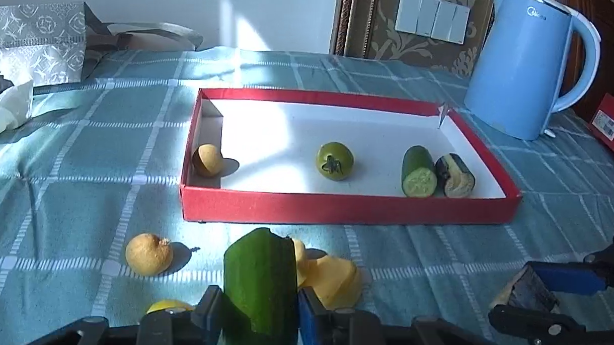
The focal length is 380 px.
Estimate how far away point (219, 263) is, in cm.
25.9
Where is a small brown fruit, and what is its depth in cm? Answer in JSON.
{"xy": [208, 160], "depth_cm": 31.5}
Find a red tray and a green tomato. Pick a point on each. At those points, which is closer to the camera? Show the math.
Red tray: at (345, 210), depth ≈ 28.5 cm
Green tomato: at (335, 160), depth ≈ 31.8 cm
Comparison: 28.5 < 31.8
Closer: red tray
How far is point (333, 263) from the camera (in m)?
0.23
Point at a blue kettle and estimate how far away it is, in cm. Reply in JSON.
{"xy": [531, 60], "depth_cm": 42.0}
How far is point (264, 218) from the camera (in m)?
0.29
